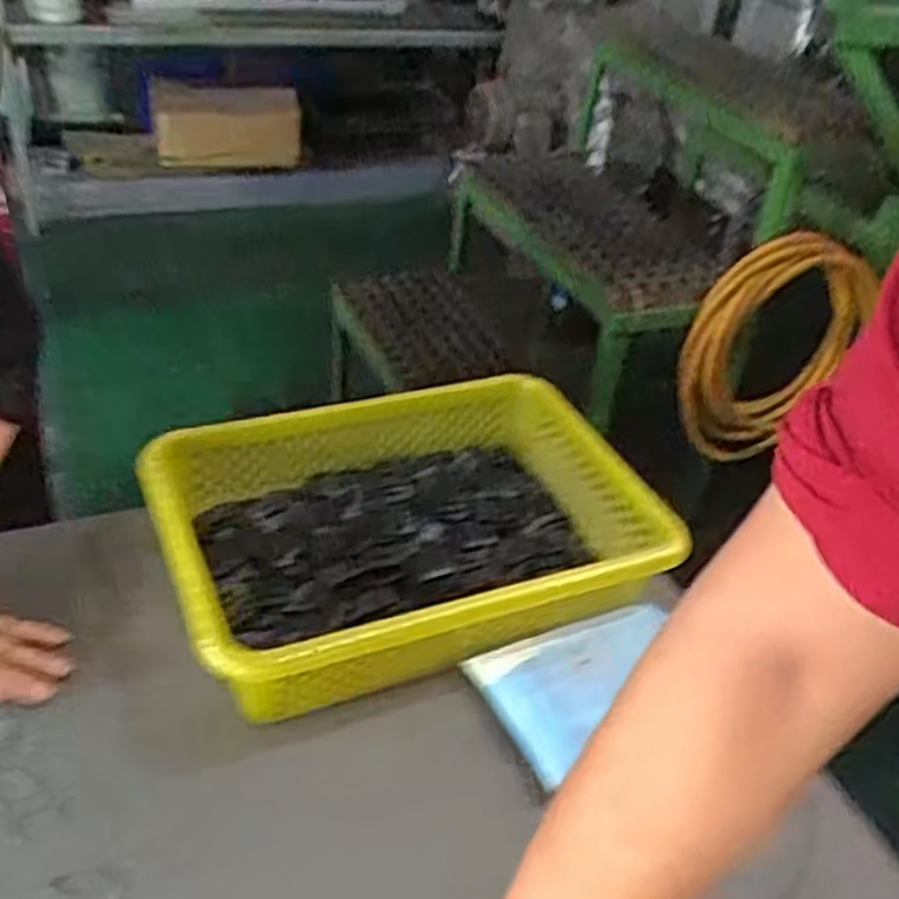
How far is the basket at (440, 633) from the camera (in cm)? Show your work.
Endpoints: (189, 640), (654, 490)
True size ≈ 37.4 cm
Size in pixels = √((654 − 189)² + (640 − 490)²) = 489 px
Focal length ≈ 950 px
Distance from the camera = focal length × true size / size in pixels = 950 × 37.4 / 489 = 72.7 cm
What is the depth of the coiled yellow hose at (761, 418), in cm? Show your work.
Endpoints: (850, 249), (693, 447)
True size ≈ 42.2 cm
Size in pixels = √((850 − 693)² + (447 − 249)²) = 253 px
Distance from the camera = focal length × true size / size in pixels = 950 × 42.2 / 253 = 158.5 cm
